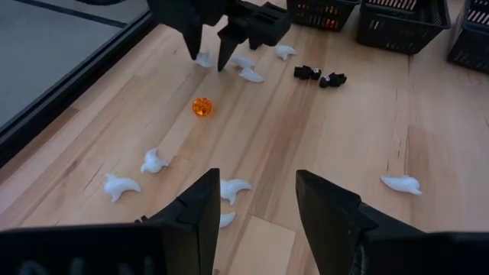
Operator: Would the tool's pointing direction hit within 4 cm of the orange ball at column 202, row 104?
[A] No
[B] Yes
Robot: A
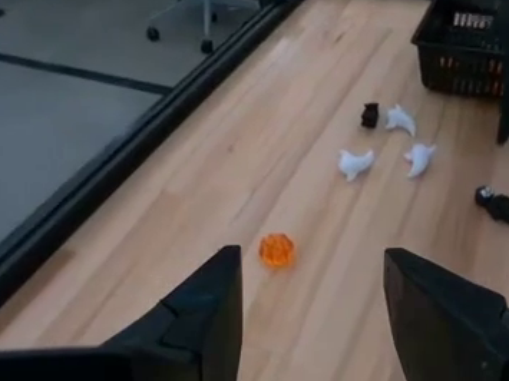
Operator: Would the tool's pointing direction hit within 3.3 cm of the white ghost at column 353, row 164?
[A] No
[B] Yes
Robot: A
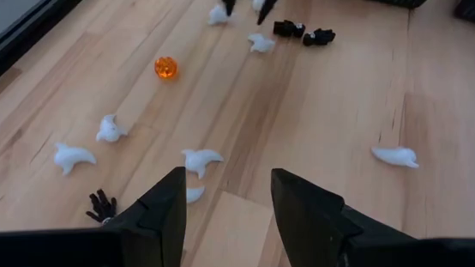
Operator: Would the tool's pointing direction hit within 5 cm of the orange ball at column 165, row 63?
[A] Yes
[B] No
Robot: B
